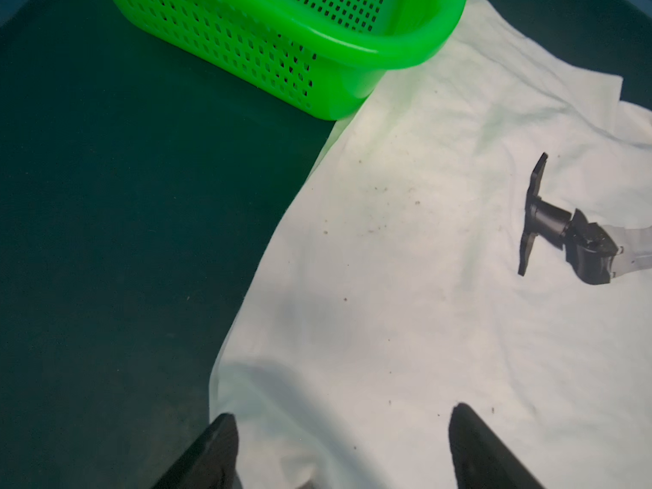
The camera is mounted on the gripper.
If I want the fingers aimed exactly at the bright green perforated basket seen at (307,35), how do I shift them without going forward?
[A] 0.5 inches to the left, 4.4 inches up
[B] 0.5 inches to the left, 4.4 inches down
A
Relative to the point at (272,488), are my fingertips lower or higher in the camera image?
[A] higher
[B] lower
A
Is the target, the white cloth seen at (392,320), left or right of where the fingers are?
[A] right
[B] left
A
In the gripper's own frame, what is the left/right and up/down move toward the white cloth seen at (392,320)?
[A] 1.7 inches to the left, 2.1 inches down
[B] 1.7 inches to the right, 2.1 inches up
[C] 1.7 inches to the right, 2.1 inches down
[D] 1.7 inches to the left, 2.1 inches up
C
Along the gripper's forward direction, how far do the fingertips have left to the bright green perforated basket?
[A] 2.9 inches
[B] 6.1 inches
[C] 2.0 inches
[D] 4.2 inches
D
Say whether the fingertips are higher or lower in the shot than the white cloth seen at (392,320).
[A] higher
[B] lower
B
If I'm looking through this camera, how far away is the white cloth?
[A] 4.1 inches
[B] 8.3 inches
B
